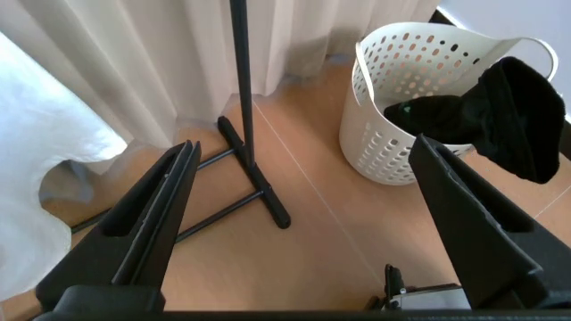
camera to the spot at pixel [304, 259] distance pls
Its depth is about 79.3 centimeters.

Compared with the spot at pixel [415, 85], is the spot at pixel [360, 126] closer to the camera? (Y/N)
Y

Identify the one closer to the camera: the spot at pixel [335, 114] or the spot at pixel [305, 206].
I'd say the spot at pixel [305, 206].

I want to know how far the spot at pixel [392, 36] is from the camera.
Looks like 79.0 centimeters.

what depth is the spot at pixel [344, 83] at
108.1 centimeters, roughly.

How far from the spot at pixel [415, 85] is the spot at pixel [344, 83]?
About 24.8 centimeters apart.

